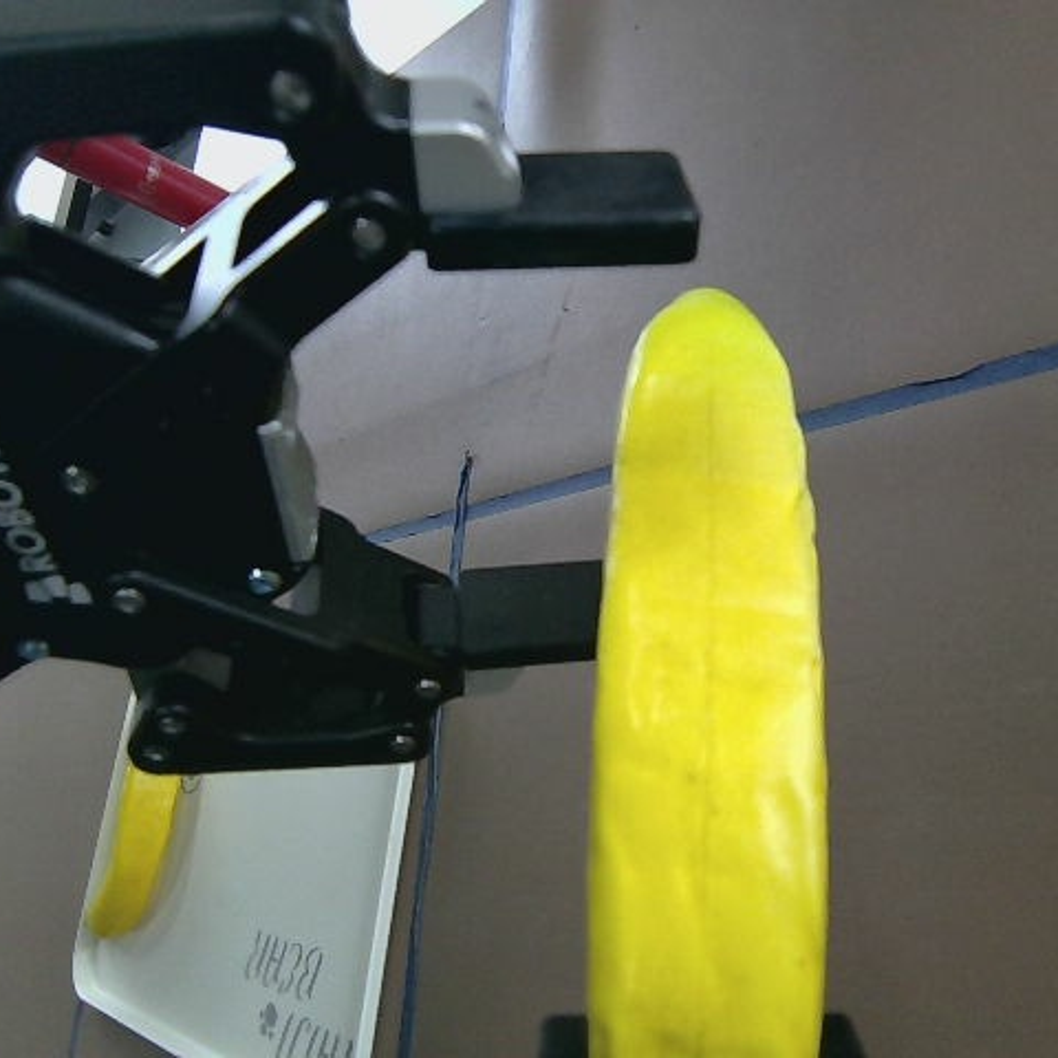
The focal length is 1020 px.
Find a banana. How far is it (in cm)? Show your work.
Location: (710, 869)
Opposite edges: (598, 673), (821, 673)
Size in pixels = 821 - 598 = 223 px
Real size ≈ 2.7 cm
Distance = focal length * real size / size in pixels = 1020 * 2.7 / 223 = 12.3 cm
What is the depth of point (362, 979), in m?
0.544
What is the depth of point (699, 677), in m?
0.121
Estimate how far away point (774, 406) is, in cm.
13.7
